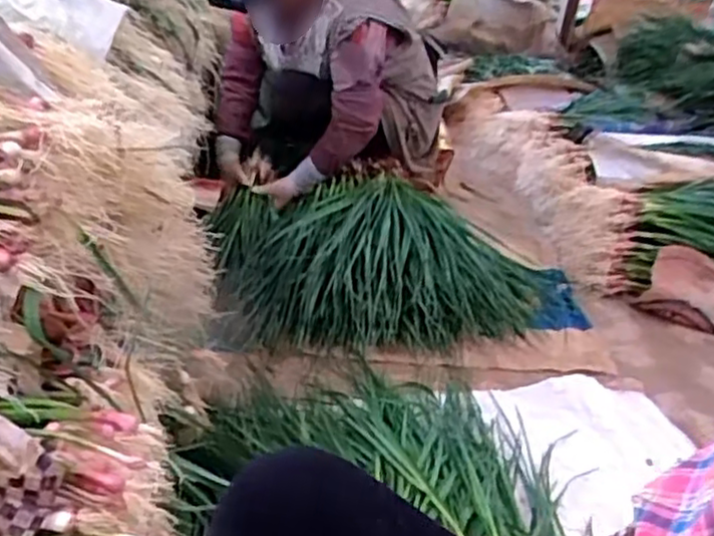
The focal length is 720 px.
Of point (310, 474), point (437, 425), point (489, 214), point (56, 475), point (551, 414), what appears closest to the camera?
point (310, 474)

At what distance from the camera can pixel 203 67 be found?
118.7cm

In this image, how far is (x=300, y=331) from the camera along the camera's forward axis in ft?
4.426

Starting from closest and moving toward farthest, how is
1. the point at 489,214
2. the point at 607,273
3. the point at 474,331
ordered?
1. the point at 474,331
2. the point at 607,273
3. the point at 489,214

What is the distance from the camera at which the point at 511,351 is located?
4.601 feet

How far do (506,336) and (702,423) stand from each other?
38.2 centimetres

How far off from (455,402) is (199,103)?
0.708 m

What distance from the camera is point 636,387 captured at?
1352mm

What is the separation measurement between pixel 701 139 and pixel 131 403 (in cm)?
194.2

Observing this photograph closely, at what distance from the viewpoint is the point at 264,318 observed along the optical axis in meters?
1.342

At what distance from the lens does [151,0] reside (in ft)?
3.426

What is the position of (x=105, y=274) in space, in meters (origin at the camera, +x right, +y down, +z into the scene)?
(-0.229, 0.006, 0.659)

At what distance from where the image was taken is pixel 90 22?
881 millimetres

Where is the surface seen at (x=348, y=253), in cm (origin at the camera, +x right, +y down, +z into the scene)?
(-1.6, -2.8, 139.4)

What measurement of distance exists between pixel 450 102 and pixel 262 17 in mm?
654

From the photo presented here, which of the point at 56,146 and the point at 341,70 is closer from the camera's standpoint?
the point at 56,146

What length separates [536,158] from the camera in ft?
6.444

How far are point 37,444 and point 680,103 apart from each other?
225.6 centimetres

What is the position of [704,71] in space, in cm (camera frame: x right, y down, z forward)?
(113.5, -64.0, 234.4)

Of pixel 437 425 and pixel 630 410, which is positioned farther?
pixel 630 410

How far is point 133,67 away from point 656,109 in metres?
1.822

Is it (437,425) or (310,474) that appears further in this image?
(437,425)

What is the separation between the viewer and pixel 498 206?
6.735ft
